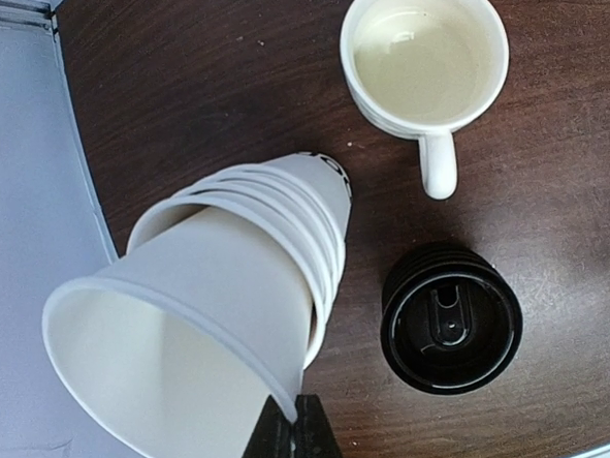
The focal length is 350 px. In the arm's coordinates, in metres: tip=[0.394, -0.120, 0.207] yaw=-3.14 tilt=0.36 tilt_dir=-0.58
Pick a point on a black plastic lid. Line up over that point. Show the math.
Black plastic lid: pixel (452, 319)
Where the gripper would land: (365, 242)
Gap right in the picture ≈ 0.067 m
Gap up in the picture ≈ -0.029 m
Picture right, in the arm's axes = (cos(yaw), sin(yaw)) = (cos(-3.14), sin(-3.14)) = (-1.000, -0.002)
Picture up, in the arm's axes = (-sin(yaw), cos(yaw)) = (0.002, -1.000)
Move = gap right * picture right + gap up * picture up = 0.067 * (-1.000, -0.002) + (-0.029) * (0.002, -1.000) = (-0.067, 0.029) m
New position = tip + move = (0.394, -0.120) + (-0.067, 0.029) = (0.327, -0.091) m
Distance to move = sqrt((-0.067)^2 + 0.029^2) = 0.073 m
Lined up before moving (within 0.02 m)? 0.073 >= 0.02, so no
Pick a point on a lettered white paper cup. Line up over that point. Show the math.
Lettered white paper cup: pixel (172, 343)
Where the gripper would land: (365, 242)
Gap right in the picture ≈ -0.064 m
Gap up in the picture ≈ -0.009 m
Picture right, in the arm's axes = (cos(yaw), sin(yaw)) = (cos(-3.14), sin(-3.14)) = (-1.000, -0.002)
Picture up, in the arm's axes = (-sin(yaw), cos(yaw)) = (0.002, -1.000)
Move = gap right * picture right + gap up * picture up = -0.064 * (-1.000, -0.002) + (-0.009) * (0.002, -1.000) = (0.064, 0.009) m
New position = tip + move = (0.394, -0.120) + (0.064, 0.009) = (0.458, -0.111) m
Distance to move = sqrt(0.064^2 + 0.009^2) = 0.065 m
Lined up before moving (within 0.02 m)? 0.065 >= 0.02, so no
